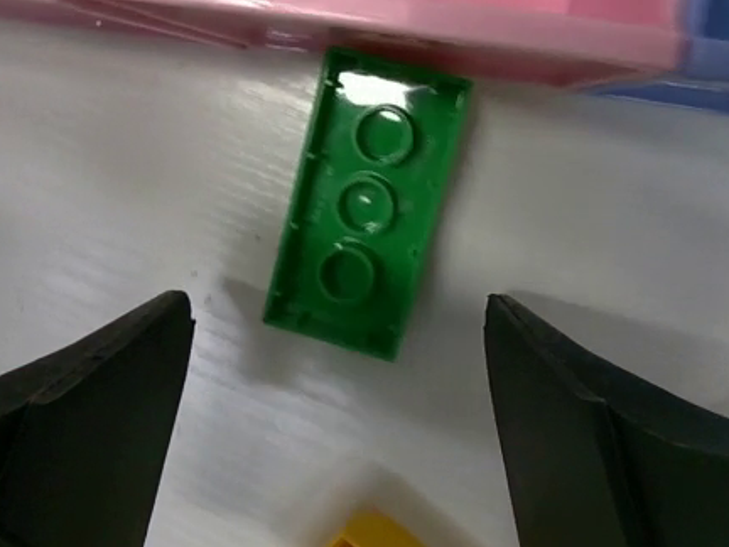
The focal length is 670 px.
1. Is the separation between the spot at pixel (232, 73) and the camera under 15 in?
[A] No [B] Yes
B
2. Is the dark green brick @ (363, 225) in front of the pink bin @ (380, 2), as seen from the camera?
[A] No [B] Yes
A
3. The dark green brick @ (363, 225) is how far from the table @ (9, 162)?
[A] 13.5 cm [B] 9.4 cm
B
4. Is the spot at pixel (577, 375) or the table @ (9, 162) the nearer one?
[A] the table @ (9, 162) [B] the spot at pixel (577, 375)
B
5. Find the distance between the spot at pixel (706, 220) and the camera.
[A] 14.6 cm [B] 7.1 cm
A
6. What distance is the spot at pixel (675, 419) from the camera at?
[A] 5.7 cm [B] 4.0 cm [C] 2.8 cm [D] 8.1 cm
D
